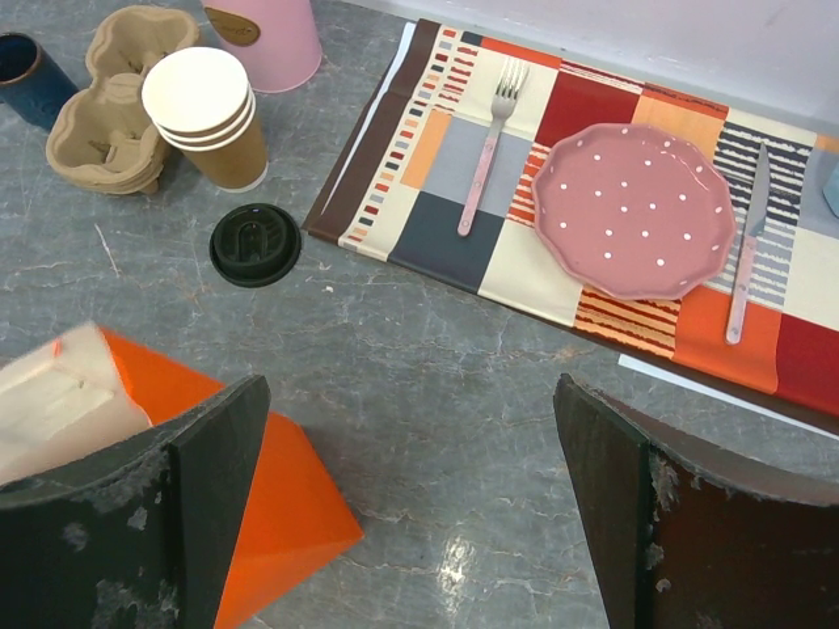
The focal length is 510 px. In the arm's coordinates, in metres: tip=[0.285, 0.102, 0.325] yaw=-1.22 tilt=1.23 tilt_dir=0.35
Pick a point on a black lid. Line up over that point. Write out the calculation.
Black lid: at (257, 241)
Where the gripper would land: (419, 468)
Gap right in the image ≈ -0.155 m
Gap up in the image ≈ 0.211 m
Image right, in the arm's axes = (cos(yaw), sin(yaw)) = (cos(-1.22), sin(-1.22)) = (0.344, -0.939)
Image up, in the arm's axes = (-sin(yaw), cos(yaw)) = (0.939, 0.344)
Move = gap right × image right + gap up × image up = -0.155 × (0.344, -0.939) + 0.211 × (0.939, 0.344) = (0.145, 0.218) m
New position = tip + move = (0.285, 0.102) + (0.145, 0.218) = (0.430, 0.320) m
Distance to move = √(0.145² + 0.218²) = 0.262 m
Already lined up (within 0.02 m)? 0.262 ≥ 0.02, so no
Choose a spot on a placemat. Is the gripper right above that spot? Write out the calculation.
Placemat: at (391, 210)
Where the gripper would land: (419, 468)
Gap right in the image ≈ -0.026 m
Gap up in the image ≈ 0.251 m
Image right, in the arm's axes = (cos(yaw), sin(yaw)) = (cos(-1.22), sin(-1.22)) = (0.344, -0.939)
Image up, in the arm's axes = (-sin(yaw), cos(yaw)) = (0.939, 0.344)
Move = gap right × image right + gap up × image up = -0.026 × (0.344, -0.939) + 0.251 × (0.939, 0.344) = (0.227, 0.111) m
New position = tip + move = (0.285, 0.102) + (0.227, 0.111) = (0.512, 0.213) m
Distance to move = √(0.227² + 0.111²) = 0.253 m
Lined up (within 0.02 m)? 0.253 ≥ 0.02, so no
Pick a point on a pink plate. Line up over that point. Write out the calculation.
Pink plate: at (633, 206)
Where the gripper would land: (419, 468)
Gap right in the image ≈ 0.217 m
Gap up in the image ≈ 0.246 m
Image right, in the arm's axes = (cos(yaw), sin(yaw)) = (cos(-1.22), sin(-1.22)) = (0.344, -0.939)
Image up, in the arm's axes = (-sin(yaw), cos(yaw)) = (0.939, 0.344)
Move = gap right × image right + gap up × image up = 0.217 × (0.344, -0.939) + 0.246 × (0.939, 0.344) = (0.306, -0.119) m
New position = tip + move = (0.285, 0.102) + (0.306, -0.119) = (0.591, -0.017) m
Distance to move = √(0.306² + (-0.119)²) = 0.328 m
Already lined up (within 0.02 m)? 0.328 ≥ 0.02, so no
